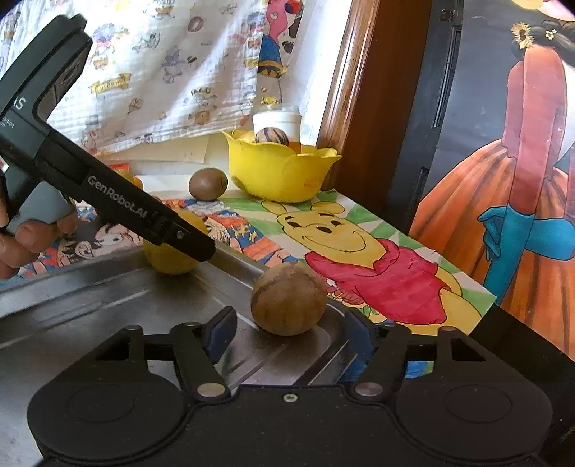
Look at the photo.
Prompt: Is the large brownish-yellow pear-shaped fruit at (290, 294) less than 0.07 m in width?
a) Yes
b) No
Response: a)

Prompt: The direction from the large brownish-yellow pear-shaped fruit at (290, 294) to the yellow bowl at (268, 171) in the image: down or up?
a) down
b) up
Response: b)

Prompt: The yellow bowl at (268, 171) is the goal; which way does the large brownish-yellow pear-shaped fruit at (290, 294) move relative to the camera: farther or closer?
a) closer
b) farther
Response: b)

